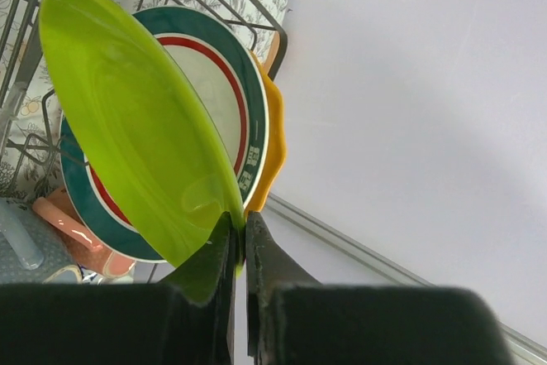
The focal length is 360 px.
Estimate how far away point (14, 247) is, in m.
0.244
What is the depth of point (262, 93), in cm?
23.8
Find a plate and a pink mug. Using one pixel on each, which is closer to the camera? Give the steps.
Plate: pixel (214, 60), depth: about 26.9 cm
Pink mug: pixel (104, 261), depth: about 30.6 cm
Comparison: 26.9 < 30.6
Closer: plate
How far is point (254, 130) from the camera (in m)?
0.247
